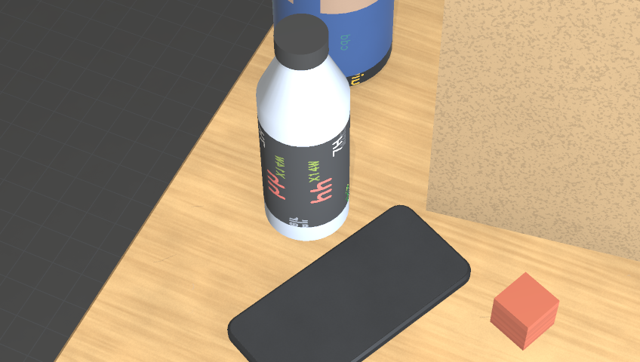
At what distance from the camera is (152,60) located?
188.7 cm

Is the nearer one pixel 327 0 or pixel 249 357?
pixel 249 357

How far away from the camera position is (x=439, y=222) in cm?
86.0

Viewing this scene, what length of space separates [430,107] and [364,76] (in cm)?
4.9

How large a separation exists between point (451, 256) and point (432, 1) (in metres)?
0.221

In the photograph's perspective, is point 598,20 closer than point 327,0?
Yes

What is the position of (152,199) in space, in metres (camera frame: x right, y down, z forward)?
(-0.215, 0.024, 1.749)

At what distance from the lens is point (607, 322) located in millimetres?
816

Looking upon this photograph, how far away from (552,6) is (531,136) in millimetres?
107

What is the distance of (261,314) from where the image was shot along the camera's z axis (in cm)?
81.3

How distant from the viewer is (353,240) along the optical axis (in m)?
0.843

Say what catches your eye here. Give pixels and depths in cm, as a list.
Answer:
- phone [353, 295]: 82.0 cm
- block [524, 311]: 79.0 cm

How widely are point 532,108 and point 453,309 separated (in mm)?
140

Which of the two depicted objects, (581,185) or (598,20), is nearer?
(598,20)

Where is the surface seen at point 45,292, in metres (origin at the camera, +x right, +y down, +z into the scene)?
(-0.336, 0.136, 1.669)

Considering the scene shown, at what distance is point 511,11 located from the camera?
0.702 m

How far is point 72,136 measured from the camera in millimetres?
1811

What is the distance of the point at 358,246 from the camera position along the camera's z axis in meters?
0.840
